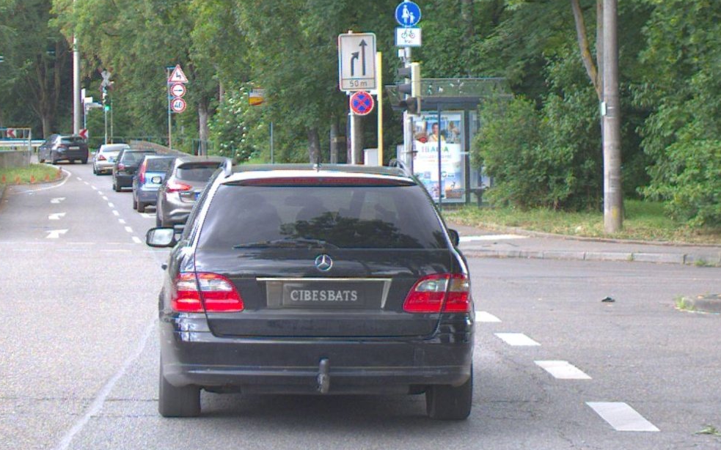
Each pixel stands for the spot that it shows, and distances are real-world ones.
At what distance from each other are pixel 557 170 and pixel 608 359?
1149 inches

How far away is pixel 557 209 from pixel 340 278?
115ft

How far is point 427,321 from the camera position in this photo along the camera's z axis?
1304 cm

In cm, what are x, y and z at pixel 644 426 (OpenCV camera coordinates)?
(164, 116, 1468)

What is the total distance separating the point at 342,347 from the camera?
13036 mm

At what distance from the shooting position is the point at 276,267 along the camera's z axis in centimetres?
1316

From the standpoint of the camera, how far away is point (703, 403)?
15.9 meters

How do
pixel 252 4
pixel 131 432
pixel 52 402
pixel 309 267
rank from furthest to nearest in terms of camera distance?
pixel 252 4, pixel 52 402, pixel 131 432, pixel 309 267

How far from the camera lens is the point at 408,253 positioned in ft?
43.6

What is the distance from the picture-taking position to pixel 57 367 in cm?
1790

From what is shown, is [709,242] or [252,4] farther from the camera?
[252,4]

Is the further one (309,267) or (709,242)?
(709,242)

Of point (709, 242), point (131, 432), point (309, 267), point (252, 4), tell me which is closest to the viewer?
point (309, 267)

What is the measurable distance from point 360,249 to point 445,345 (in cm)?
67

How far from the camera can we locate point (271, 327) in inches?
512

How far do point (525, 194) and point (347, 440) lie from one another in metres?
35.3

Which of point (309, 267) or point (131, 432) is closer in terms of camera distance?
point (309, 267)

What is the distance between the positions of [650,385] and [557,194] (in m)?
31.7

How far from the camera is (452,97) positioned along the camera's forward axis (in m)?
51.2

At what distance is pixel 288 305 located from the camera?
1302 cm

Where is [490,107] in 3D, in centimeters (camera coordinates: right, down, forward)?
(287, -259, 5577)

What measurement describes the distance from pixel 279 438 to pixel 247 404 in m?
0.33

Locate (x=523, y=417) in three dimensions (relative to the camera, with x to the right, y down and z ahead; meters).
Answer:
(0.97, 1.14, 15.13)
